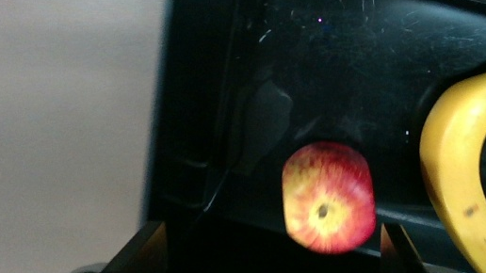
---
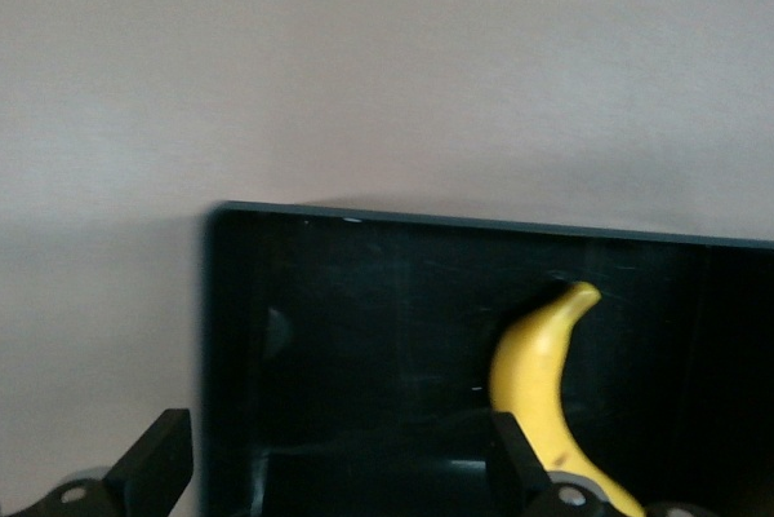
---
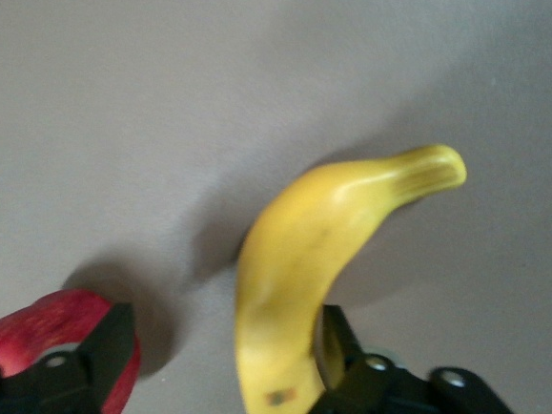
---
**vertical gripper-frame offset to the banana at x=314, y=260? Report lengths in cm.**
The up/down move of the end effector in its own frame that lines it up with the banana at x=314, y=260 is 4.0 cm up.

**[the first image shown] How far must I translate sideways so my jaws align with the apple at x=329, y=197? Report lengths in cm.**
Lining my fingers up with the apple at x=329, y=197 takes a sideways move of 3.1 cm to the right.

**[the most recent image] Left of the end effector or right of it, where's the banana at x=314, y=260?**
Compared with the jaws, the banana at x=314, y=260 is off to the right.

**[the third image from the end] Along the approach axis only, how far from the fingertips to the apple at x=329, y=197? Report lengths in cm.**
Measured along the approach axis, the fingertips are short of the apple at x=329, y=197 by 7.0 cm.

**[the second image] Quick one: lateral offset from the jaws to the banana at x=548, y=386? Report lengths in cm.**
The left-right offset of the banana at x=548, y=386 with respect to the end effector is 11.8 cm to the right.

